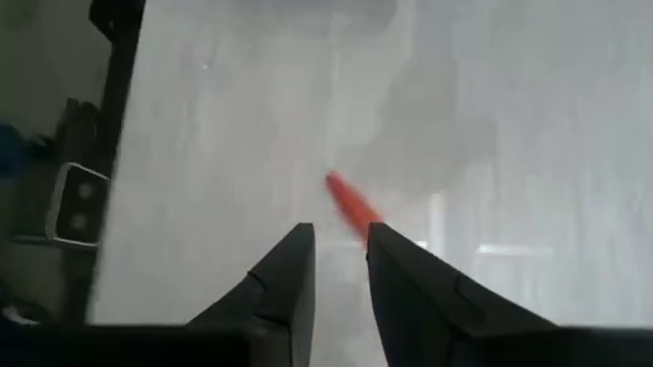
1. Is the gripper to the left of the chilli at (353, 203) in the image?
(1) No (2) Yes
(2)
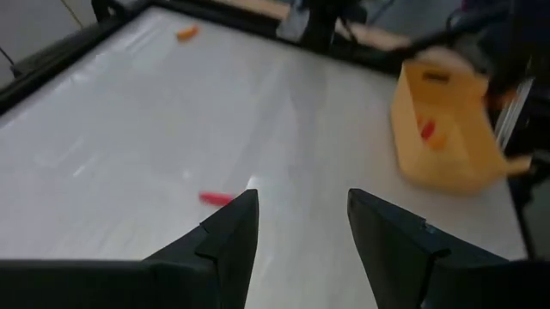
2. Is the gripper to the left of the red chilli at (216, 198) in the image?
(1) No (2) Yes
(1)
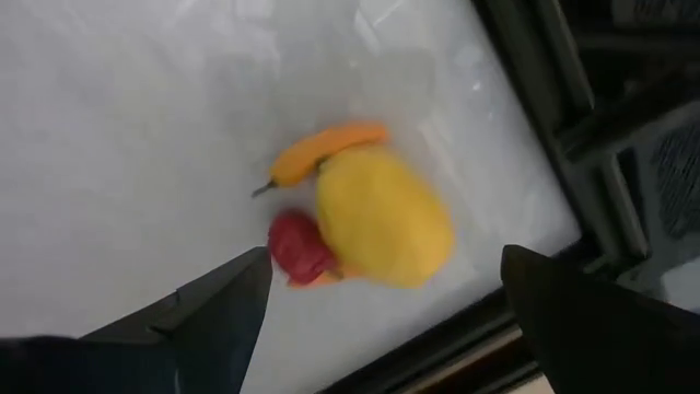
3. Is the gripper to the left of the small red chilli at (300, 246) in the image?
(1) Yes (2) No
(2)
